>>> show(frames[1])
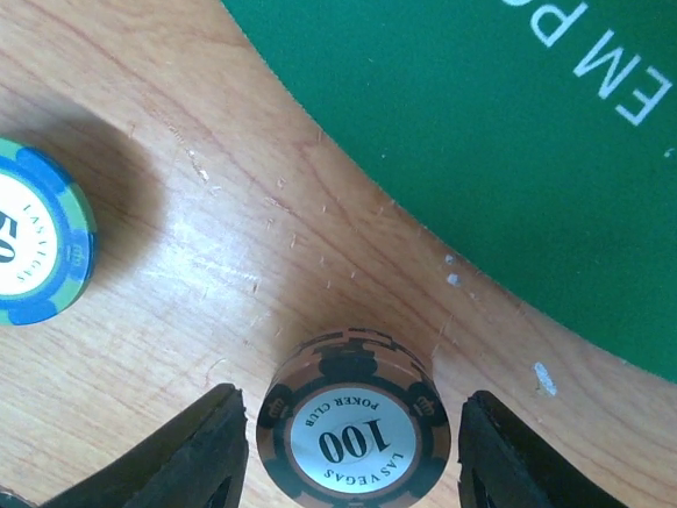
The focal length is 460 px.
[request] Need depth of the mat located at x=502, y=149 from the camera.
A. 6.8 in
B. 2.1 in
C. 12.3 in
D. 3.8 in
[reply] D
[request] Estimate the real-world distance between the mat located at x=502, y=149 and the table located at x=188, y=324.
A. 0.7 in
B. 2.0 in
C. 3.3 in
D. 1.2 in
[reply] C
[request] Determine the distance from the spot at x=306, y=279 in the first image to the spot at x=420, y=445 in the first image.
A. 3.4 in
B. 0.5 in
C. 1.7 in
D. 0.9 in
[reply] C
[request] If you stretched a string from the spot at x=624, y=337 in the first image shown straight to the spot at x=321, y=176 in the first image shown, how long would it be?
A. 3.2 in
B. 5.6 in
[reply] A
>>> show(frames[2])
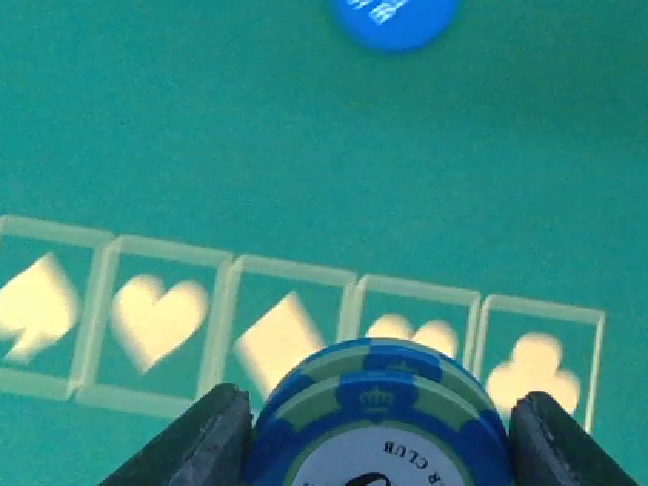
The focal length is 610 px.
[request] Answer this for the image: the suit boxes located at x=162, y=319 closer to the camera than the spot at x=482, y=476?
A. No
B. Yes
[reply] A
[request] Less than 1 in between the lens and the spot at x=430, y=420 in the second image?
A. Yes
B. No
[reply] B
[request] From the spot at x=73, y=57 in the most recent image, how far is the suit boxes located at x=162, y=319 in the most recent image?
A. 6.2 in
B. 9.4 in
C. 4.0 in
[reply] C
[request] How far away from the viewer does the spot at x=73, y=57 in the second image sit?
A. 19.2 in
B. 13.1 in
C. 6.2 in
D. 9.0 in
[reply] D
